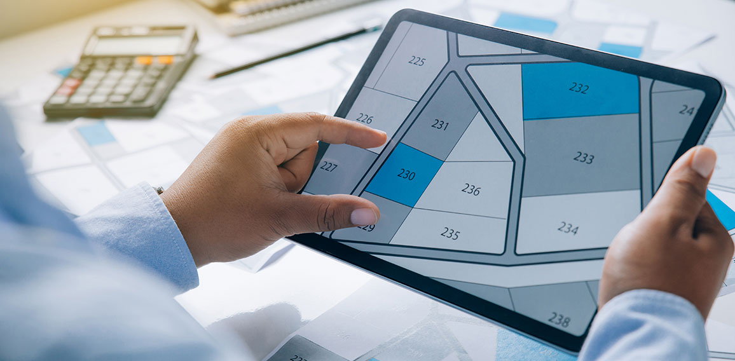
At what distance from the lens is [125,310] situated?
0.27 metres

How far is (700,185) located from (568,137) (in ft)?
0.39

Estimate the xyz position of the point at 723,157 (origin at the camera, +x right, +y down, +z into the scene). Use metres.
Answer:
(0.44, -0.03, 0.68)

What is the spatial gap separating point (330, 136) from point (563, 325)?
30cm

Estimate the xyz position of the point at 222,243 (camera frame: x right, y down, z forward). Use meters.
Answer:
(-0.15, 0.06, 0.56)

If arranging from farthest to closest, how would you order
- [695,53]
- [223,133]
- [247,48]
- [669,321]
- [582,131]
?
[247,48]
[695,53]
[223,133]
[582,131]
[669,321]

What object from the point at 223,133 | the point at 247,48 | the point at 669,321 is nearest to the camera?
the point at 669,321

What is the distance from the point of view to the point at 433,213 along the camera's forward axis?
521 mm

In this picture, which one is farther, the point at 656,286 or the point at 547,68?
the point at 547,68

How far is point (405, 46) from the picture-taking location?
61 centimetres

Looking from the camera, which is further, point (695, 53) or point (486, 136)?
point (695, 53)

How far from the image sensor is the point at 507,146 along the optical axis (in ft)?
1.69

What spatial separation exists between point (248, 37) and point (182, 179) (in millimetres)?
555

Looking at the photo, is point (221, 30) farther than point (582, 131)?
Yes

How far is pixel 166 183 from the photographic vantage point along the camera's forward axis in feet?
2.37

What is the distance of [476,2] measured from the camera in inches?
41.4

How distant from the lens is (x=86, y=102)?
87 centimetres

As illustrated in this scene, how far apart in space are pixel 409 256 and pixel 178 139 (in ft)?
1.51

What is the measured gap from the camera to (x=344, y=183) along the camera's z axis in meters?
0.57

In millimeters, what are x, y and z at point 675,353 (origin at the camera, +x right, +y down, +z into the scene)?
(202, 113, 356)

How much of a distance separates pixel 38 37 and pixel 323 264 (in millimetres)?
855

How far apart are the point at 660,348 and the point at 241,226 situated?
1.26ft

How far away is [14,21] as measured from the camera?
1076mm
